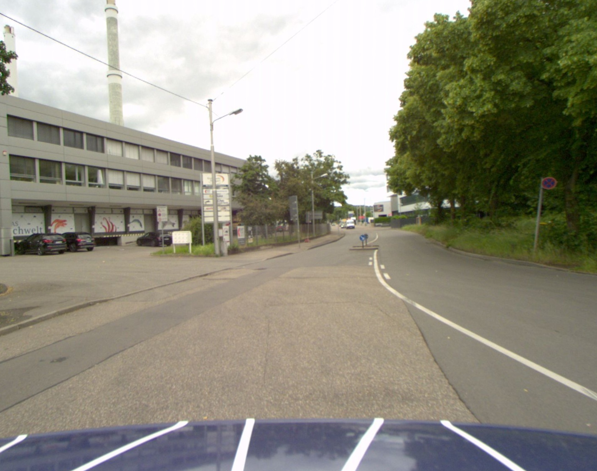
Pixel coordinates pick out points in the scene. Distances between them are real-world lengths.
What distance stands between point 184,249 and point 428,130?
16.4 meters

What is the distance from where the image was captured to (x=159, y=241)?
117 feet

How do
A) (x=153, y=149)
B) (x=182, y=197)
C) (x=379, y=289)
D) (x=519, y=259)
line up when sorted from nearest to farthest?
1. (x=379, y=289)
2. (x=519, y=259)
3. (x=153, y=149)
4. (x=182, y=197)

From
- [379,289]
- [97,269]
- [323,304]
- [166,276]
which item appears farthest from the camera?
[97,269]

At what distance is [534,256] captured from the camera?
14930 millimetres

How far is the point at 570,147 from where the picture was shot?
1448 cm

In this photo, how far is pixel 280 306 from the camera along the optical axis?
812 centimetres

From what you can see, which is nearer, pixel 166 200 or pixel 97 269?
pixel 97 269

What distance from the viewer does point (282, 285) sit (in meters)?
11.0

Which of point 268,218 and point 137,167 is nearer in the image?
point 268,218

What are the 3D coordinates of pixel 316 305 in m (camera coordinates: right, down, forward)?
(0.30, 1.46, 8.06)

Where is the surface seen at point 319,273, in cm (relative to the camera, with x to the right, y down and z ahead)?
(66, 139, 1428)

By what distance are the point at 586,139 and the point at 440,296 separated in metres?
9.93

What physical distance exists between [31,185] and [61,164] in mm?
3698

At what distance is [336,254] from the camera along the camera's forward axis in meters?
24.7

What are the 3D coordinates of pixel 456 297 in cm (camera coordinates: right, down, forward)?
(329, 133, 872)

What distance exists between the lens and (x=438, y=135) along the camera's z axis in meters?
22.2

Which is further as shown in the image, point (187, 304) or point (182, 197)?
point (182, 197)

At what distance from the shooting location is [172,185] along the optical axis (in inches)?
1777

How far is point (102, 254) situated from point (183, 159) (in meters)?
23.6

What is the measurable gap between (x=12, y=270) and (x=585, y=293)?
22.6m

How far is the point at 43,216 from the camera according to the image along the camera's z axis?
31990 millimetres

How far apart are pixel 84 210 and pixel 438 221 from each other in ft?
127
